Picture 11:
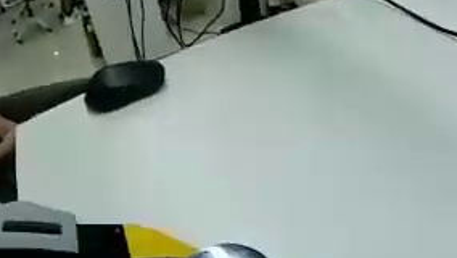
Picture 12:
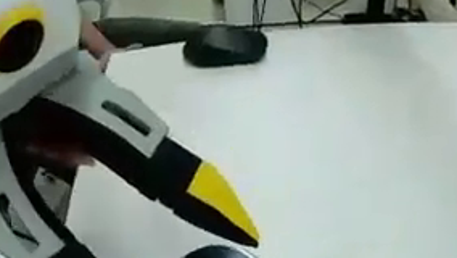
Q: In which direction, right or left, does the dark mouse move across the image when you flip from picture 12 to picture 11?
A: Left.
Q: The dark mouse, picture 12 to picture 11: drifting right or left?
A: Left.
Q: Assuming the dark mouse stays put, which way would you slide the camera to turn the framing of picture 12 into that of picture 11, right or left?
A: Right.
